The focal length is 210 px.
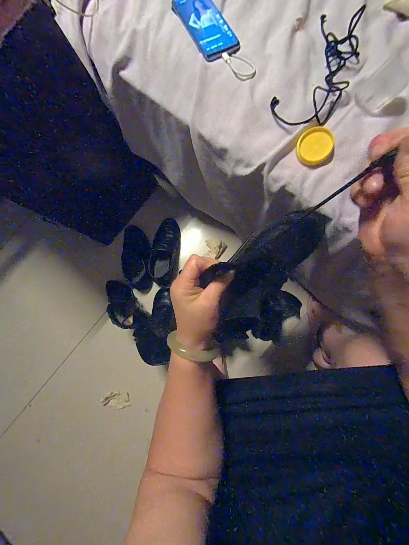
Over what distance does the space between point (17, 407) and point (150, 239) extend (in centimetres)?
64.4

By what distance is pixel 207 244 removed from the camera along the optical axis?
85.9 cm

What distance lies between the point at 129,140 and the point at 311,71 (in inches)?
18.21

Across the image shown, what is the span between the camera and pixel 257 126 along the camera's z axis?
1.238 ft

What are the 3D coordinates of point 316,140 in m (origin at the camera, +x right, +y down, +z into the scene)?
(0.185, -0.219, 0.343)

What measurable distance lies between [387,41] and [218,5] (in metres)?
0.317

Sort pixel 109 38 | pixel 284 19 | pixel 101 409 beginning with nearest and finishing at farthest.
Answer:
pixel 284 19
pixel 109 38
pixel 101 409

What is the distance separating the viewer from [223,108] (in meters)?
0.391

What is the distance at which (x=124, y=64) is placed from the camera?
43.5 cm

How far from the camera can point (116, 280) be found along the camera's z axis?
77.5cm

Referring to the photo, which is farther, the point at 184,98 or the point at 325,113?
the point at 184,98

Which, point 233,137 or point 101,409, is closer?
point 233,137

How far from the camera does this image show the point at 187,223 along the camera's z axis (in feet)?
2.874

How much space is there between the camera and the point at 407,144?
158mm

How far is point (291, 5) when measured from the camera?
387 mm

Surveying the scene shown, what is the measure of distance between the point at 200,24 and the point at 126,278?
0.704 metres

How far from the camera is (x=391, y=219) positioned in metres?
0.179

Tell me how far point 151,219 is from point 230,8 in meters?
0.584

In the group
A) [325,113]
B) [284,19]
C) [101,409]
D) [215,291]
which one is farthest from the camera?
[101,409]

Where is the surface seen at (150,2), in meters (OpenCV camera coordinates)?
(-0.108, -0.538, 0.413)

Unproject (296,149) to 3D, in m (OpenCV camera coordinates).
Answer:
(0.159, -0.213, 0.359)

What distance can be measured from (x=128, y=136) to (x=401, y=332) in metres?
0.725

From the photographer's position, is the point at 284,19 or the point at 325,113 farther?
the point at 284,19
